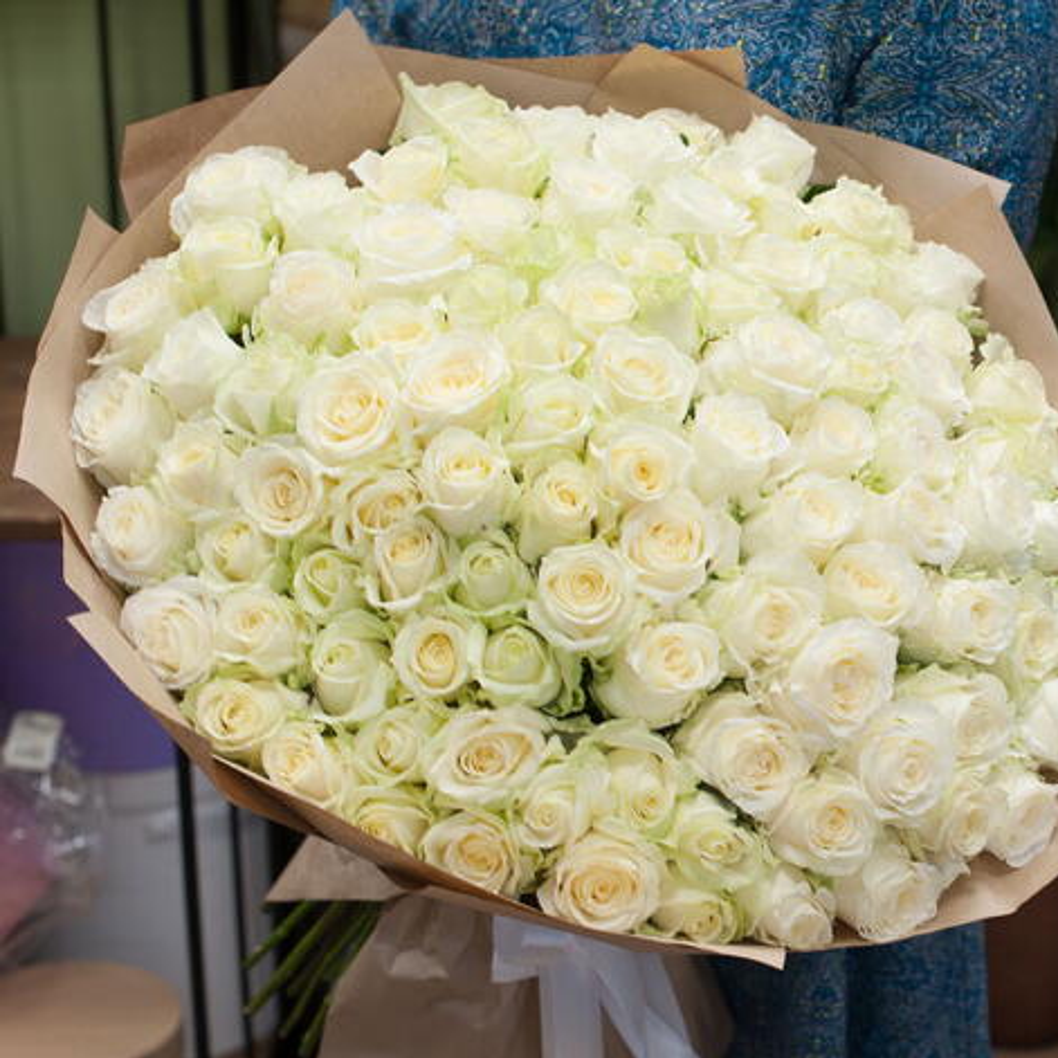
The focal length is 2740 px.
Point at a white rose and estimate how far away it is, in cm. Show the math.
Position in the image: (744, 753)
Endpoints: (695, 713), (789, 789)
Apparent span = sqrt((789 - 695)^2 + (789 - 713)^2) = 121 px
Actual span ≈ 5.5 cm
Distance from the camera = focal length * actual span / apparent span = 2740 * 5.5 / 121 = 124.5 cm
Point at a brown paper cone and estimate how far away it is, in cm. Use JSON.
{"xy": [636, 79], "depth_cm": 145.3}
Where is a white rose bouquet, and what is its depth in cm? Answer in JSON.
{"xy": [598, 506], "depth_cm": 124.5}
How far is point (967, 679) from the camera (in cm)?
128.4
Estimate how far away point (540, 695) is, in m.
1.247
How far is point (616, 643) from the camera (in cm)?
123.6
